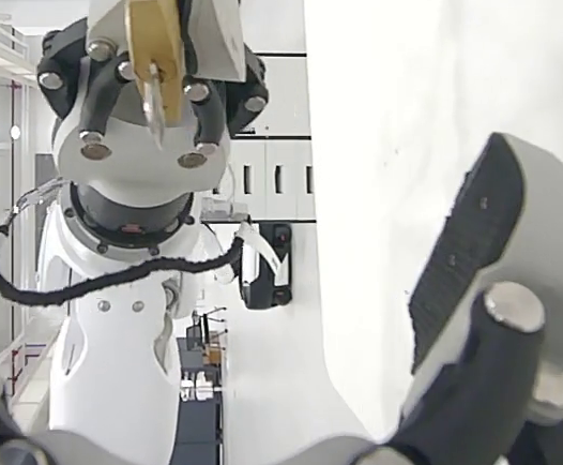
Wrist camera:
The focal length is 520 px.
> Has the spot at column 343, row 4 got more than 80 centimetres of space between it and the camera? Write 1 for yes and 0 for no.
0
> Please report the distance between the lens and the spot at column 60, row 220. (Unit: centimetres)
Depth: 26.7 centimetres.
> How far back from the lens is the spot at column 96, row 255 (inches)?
I'd estimate 10.4 inches.
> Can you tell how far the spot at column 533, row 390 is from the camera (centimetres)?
Somewhere near 8.1 centimetres.
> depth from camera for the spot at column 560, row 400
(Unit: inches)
3.4 inches, roughly.
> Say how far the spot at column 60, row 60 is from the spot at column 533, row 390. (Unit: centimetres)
About 16.2 centimetres apart.
